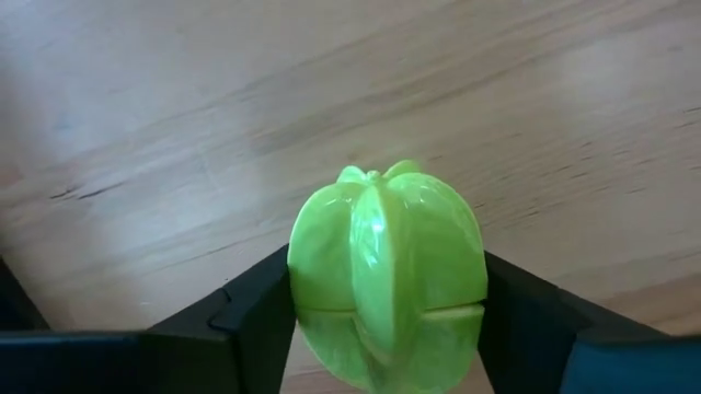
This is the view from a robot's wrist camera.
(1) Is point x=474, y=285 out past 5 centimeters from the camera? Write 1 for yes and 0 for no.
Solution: 1
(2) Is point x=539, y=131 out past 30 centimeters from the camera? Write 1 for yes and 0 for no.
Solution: 0
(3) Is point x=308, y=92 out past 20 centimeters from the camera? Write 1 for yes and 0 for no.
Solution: 0
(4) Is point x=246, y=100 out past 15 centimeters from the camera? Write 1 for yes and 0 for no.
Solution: 0
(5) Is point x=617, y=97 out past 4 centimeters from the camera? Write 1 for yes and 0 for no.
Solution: 1
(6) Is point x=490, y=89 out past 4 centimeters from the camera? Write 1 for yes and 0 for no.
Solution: 1
